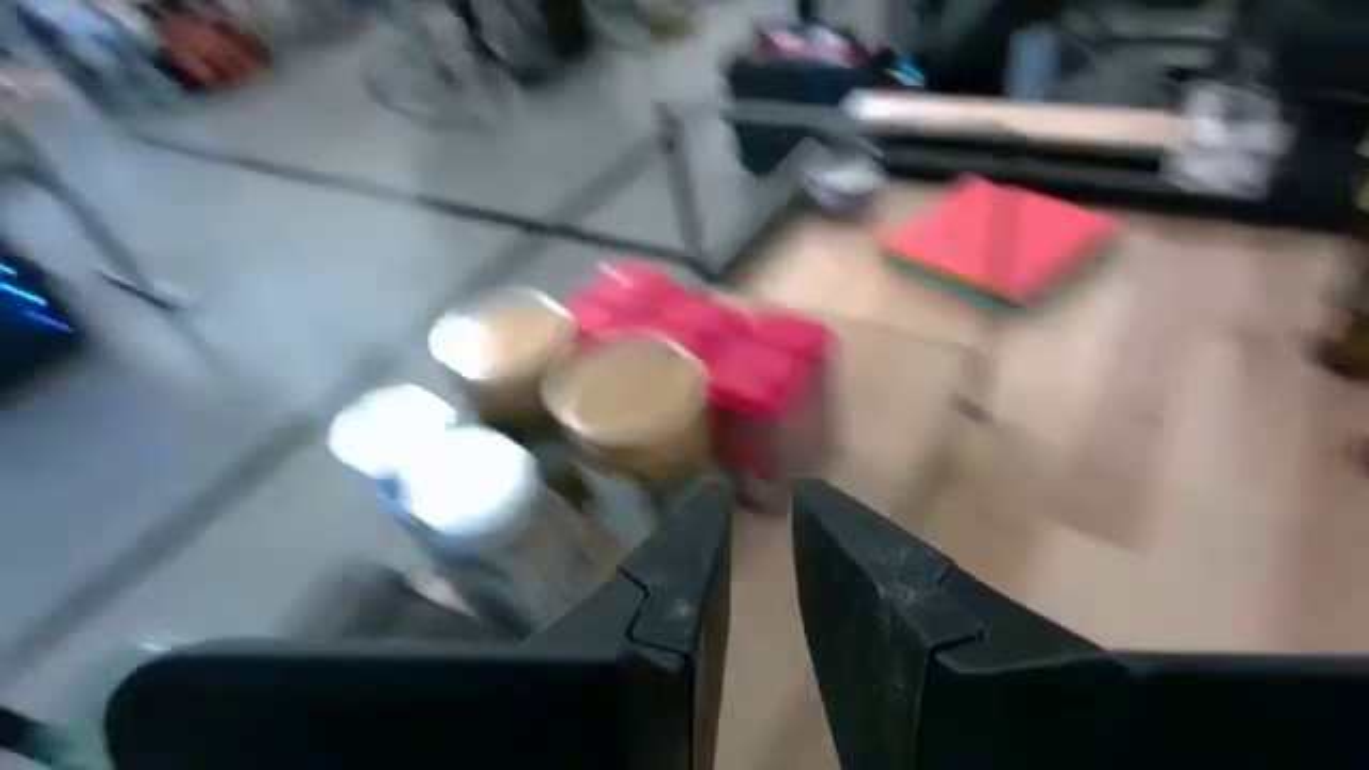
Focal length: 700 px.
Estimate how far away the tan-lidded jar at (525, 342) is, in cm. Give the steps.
Actual size: about 5.8 cm
Edge pixels: (463, 391), (566, 311)
Apparent size = sqrt((566 - 463)^2 + (391 - 311)^2) = 130 px
Distance = focal length * actual size / apparent size = 700 * 5.8 / 130 = 31.2 cm
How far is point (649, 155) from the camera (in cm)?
279.2
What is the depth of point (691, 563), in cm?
7.4
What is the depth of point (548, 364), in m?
0.297
